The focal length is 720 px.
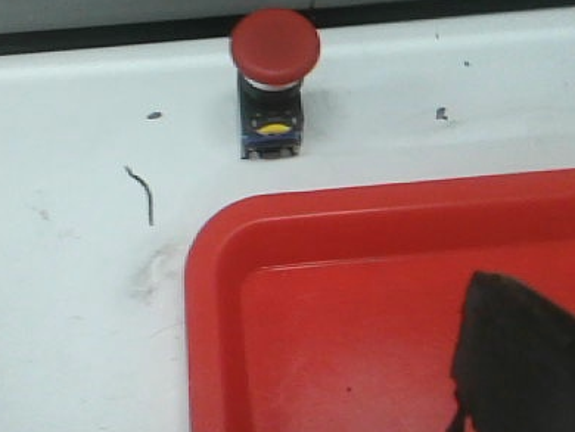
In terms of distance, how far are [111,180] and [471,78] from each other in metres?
0.194

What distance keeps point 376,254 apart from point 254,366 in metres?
0.075

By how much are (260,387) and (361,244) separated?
7.6 centimetres

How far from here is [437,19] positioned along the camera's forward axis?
1.320 ft

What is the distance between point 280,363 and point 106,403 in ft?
0.246

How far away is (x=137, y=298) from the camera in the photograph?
32.6 cm

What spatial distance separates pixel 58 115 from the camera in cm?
36.3

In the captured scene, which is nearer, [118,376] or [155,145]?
[118,376]

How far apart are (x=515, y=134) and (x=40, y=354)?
0.250 metres

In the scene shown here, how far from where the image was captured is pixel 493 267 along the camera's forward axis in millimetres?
341

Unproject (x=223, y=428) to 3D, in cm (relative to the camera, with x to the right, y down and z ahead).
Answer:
(-2.4, 7.8, 27.4)

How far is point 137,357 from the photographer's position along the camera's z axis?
12.41 inches

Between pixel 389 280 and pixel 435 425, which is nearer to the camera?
pixel 435 425

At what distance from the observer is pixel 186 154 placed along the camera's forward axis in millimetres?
358

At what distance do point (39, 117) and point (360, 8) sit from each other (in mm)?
187

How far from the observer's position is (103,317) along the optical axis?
32.1 cm

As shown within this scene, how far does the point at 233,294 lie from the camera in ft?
1.040

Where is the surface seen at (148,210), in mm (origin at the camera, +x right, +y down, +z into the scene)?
(-67, -3, 344)

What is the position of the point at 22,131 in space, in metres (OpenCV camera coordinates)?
(-0.135, -0.042, 0.358)

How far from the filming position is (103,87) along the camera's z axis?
37.2 centimetres

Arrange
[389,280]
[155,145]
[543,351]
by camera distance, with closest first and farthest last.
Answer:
[543,351], [389,280], [155,145]

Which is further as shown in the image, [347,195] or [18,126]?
[18,126]

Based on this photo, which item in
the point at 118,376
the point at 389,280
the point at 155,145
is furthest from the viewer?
the point at 155,145
